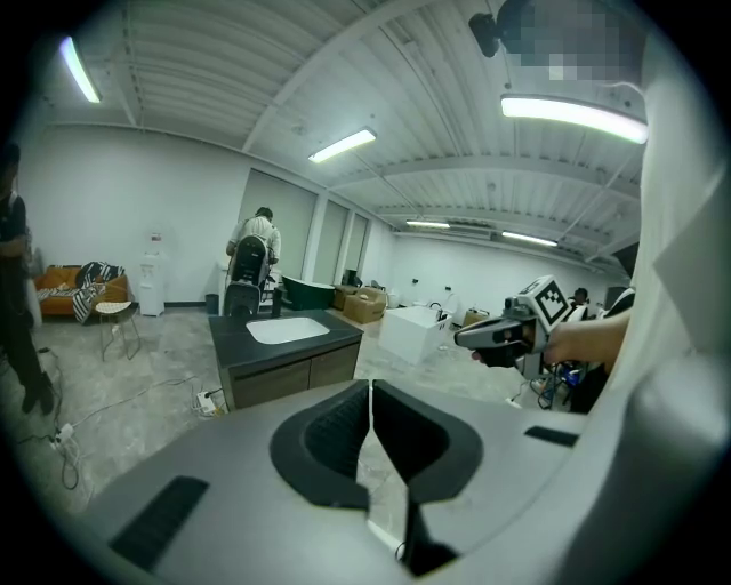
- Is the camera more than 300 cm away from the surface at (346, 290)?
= Yes.
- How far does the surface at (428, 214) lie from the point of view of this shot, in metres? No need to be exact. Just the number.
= 3.80
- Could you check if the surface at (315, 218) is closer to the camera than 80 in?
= No.
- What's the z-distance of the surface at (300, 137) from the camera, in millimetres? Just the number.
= 2011
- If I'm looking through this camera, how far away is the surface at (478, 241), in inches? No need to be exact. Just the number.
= 158
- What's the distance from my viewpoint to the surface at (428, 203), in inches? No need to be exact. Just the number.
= 145
